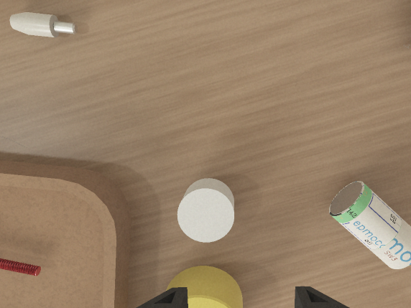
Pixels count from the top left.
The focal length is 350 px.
Q: Does the cylinder near (x=206, y=210) lie on the left-hand or right-hand side of the gripper?
[A] left
[B] right
A: A
Q: distance from fingertips to the battery?
[A] 113 mm
[B] 80 mm
A: A
Q: Vertical offset of the plug w.r.t. gripper axis, gripper frame.
[A] down 91 mm
[B] up 91 mm
A: B
Q: how far forward along the gripper's pointing direction is the plug relative to the finger tips
[A] 50 mm
[B] 100 mm
[C] 12 mm
[D] 25 mm
A: B
Q: Estimate the distance between the fingertips and the tray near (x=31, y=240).
[A] 117 mm
[B] 232 mm
[C] 165 mm
A: C
